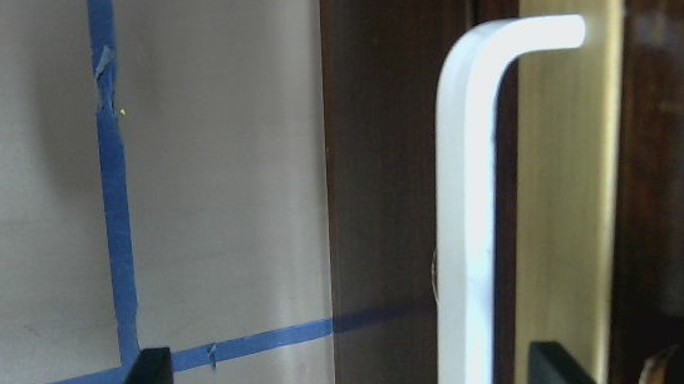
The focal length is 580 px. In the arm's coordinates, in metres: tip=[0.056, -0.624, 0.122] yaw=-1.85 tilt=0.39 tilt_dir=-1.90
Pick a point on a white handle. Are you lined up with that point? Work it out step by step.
White handle: at (480, 58)
Where the gripper would land: (227, 240)
Gap right in the picture: about 0.017 m
Gap up in the picture: about 0.081 m
Picture right, in the arm's axes = (cos(yaw), sin(yaw)) = (cos(-1.85), sin(-1.85)) = (-0.276, -0.961)
Picture up, in the arm's axes = (-sin(yaw), cos(yaw)) = (0.961, -0.276)
Move = gap right * picture right + gap up * picture up = 0.017 * (-0.276, -0.961) + 0.081 * (0.961, -0.276) = (0.073, -0.039) m
Target = tip + move = (0.056, -0.624) + (0.073, -0.039) = (0.129, -0.663) m
Distance to move = sqrt(0.073^2 + (-0.039)^2) = 0.083 m
Lined up (within 0.02 m)? 0.083 >= 0.02, so no
